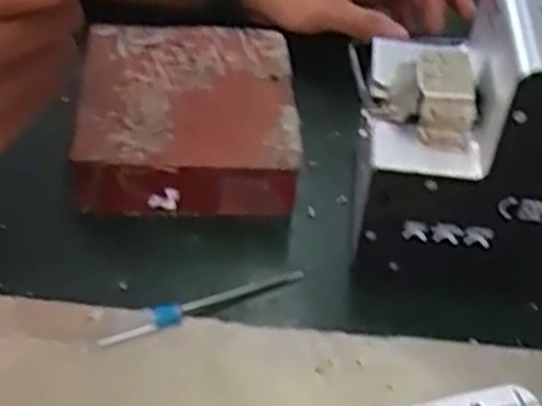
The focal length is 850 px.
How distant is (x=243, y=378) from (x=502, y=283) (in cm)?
15.0

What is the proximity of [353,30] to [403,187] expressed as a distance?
21.0 centimetres

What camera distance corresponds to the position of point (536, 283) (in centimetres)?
45.2

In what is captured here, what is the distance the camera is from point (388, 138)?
1.445 ft

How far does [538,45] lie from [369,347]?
169 mm

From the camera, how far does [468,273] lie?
455 millimetres

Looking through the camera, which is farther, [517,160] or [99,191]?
[99,191]

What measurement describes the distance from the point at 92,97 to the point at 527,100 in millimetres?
253

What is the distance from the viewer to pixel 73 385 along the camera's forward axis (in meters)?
0.400

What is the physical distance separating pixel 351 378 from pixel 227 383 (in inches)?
2.51

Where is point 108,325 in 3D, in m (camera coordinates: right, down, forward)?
(-0.082, 0.062, 0.427)

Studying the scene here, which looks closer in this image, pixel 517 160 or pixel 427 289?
pixel 517 160

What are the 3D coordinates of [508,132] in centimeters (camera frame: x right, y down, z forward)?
(11.1, -3.3, 39.7)

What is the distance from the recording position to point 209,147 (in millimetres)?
482

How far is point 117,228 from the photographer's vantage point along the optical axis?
0.500 m

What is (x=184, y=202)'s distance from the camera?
1.604 ft

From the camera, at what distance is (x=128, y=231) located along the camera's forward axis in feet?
1.640

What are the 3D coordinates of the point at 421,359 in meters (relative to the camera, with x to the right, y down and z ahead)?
(0.077, 0.080, 0.434)

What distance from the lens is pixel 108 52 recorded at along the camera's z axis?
1.789 feet

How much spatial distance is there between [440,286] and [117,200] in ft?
0.617
